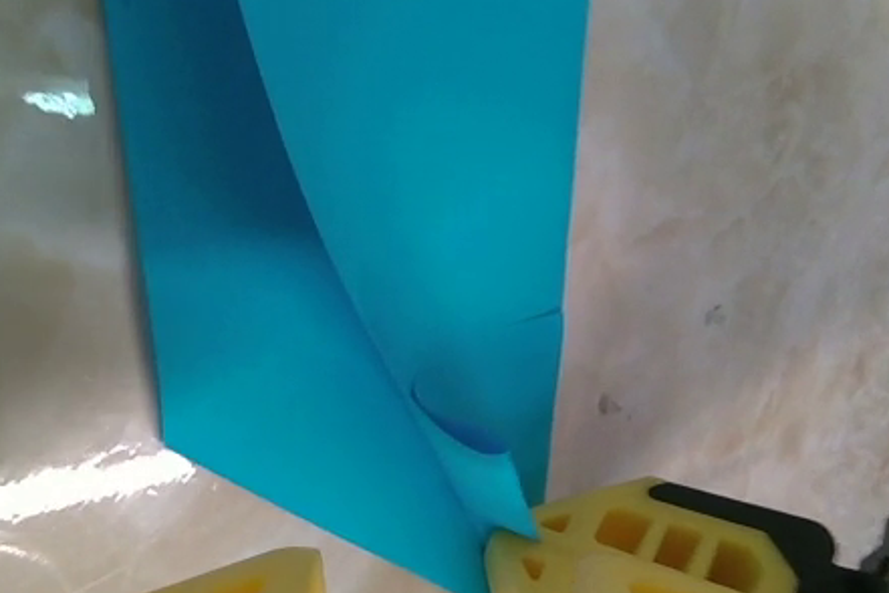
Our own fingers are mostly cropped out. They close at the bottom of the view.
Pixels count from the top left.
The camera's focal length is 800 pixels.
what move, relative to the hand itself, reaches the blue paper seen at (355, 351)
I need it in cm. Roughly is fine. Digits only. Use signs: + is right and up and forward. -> [-2, 0, 5]
